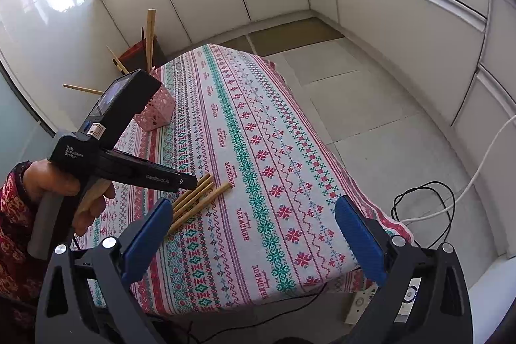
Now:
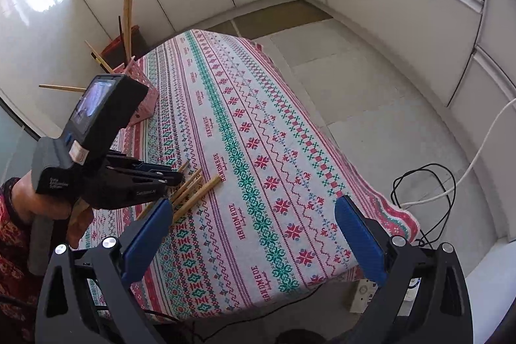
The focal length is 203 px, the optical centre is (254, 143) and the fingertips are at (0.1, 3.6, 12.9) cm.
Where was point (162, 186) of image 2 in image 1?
[176, 179]
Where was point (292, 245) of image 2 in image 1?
[291, 247]
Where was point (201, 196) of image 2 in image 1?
[211, 199]
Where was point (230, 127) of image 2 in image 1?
[242, 139]
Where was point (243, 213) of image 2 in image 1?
[249, 217]
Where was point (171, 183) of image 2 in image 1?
[183, 185]
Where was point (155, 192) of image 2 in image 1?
[168, 182]
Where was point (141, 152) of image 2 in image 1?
[157, 156]
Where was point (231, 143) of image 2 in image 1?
[242, 153]
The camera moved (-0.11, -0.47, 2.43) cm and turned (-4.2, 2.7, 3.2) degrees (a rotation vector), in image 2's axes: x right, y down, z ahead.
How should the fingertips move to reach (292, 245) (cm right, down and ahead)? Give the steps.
Same point in image 1: (291, 247)
Lens distortion: too large to triangulate
Depth ≈ 17.2 cm
Right of the camera ≈ 3.6 cm
Down from the camera ≈ 9.6 cm
Offset = (right, down, depth) − fingertips = (3.6, 9.6, 17.2) − (0.1, 3.6, 12.9) = (3.5, 6.0, 4.3) cm
If I closed now, would that point be between the fingertips? no
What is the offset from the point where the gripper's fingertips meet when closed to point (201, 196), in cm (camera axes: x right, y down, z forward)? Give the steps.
Same point in image 1: (211, 199)
Lens distortion: too large to triangulate
Depth ≈ 22.6 cm
Right of the camera ≈ -6.1 cm
Down from the camera ≈ 6.1 cm
Offset = (right, down, depth) − fingertips = (-6.1, 6.1, 22.6) − (0.1, 3.6, 12.9) = (-6.2, 2.5, 9.7) cm
If I closed now, would that point be between the fingertips? no
